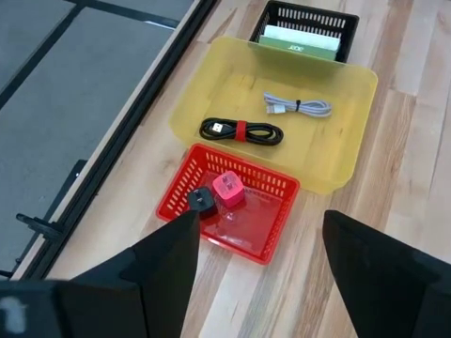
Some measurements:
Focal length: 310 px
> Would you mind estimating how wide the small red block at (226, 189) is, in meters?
about 0.038 meters
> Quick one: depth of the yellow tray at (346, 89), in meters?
about 0.476 meters
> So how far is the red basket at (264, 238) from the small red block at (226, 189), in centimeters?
about 8.5 centimeters
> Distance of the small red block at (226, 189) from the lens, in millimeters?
about 401 millimeters
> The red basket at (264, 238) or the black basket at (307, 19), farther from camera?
the black basket
